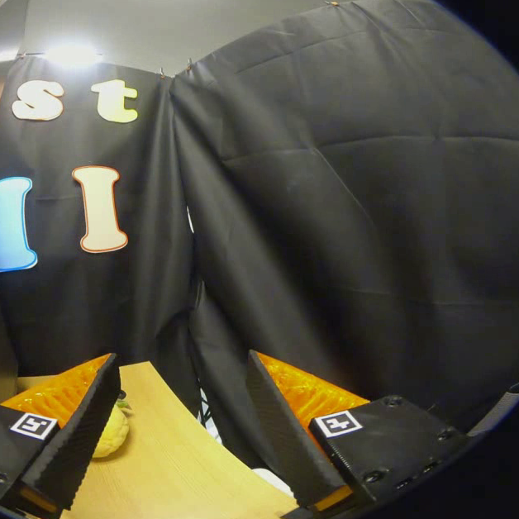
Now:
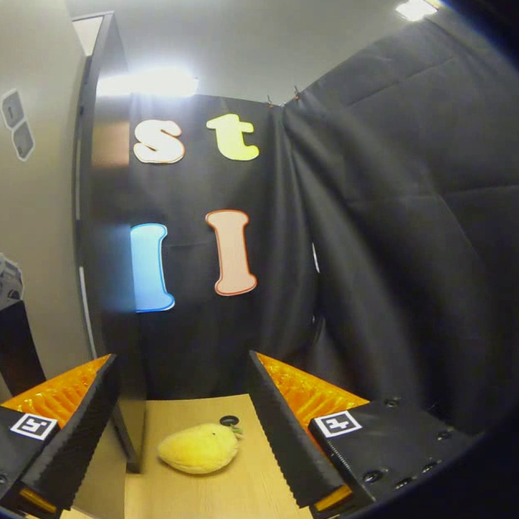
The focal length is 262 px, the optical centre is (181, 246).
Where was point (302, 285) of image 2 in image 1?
[176, 245]
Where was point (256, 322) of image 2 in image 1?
[130, 284]
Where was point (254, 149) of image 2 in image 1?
[133, 113]
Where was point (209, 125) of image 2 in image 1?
[93, 88]
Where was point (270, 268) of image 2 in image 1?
[143, 227]
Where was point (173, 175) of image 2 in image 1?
[47, 132]
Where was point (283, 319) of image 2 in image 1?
[159, 281]
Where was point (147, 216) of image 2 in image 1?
[14, 170]
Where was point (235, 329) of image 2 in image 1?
[109, 291]
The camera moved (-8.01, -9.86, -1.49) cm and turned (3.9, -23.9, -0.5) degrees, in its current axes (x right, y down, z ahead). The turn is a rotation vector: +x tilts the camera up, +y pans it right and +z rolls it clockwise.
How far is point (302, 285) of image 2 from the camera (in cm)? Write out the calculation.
Match in image 1: (176, 245)
Lens distortion: too large to triangulate
Estimated depth ≈ 86.2 cm
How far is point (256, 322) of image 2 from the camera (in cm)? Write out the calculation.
Match in image 1: (130, 284)
Lens distortion: too large to triangulate
Estimated depth ≈ 85.6 cm
